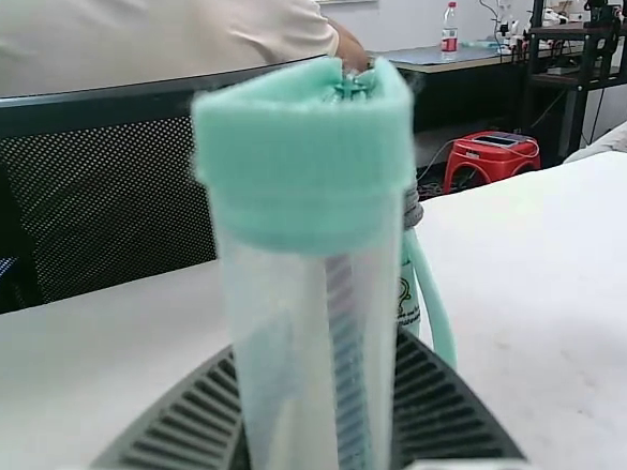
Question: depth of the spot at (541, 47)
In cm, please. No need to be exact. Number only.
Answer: 190

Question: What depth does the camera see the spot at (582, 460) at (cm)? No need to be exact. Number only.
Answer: 24

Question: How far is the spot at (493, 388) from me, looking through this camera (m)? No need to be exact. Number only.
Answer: 0.30

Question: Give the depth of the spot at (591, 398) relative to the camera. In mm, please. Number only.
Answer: 279

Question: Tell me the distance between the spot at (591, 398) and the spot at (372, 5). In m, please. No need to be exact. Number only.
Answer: 2.41

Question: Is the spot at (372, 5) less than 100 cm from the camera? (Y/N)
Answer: N.

